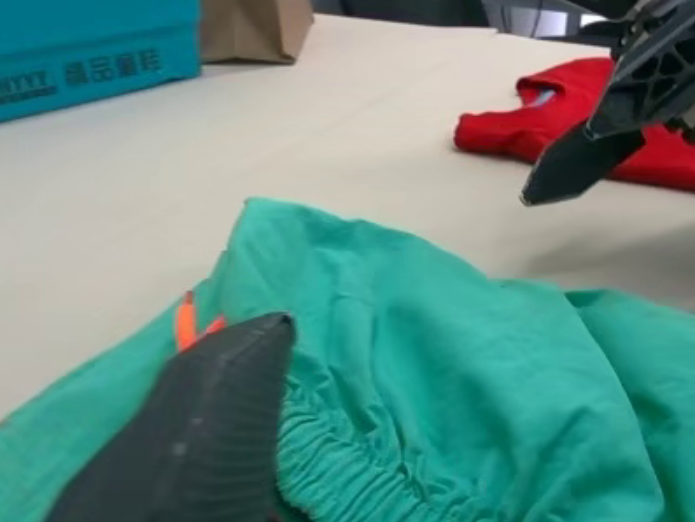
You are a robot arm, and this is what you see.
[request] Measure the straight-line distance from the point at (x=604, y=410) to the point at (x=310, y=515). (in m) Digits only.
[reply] 0.075
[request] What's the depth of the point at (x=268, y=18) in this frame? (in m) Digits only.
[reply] 0.680
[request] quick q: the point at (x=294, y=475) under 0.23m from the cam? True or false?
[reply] true
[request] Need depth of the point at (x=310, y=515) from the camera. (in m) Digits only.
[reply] 0.154
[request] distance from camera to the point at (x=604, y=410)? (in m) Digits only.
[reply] 0.163
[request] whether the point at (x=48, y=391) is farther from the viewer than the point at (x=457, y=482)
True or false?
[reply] true
